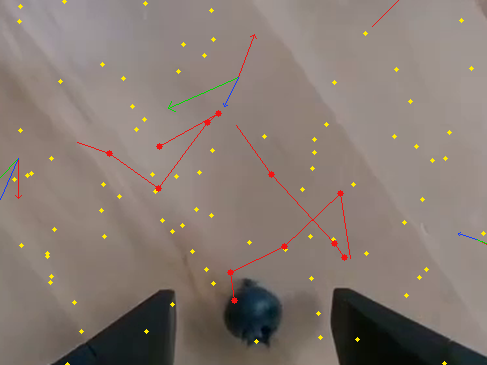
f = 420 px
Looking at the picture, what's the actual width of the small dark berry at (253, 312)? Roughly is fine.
15 mm
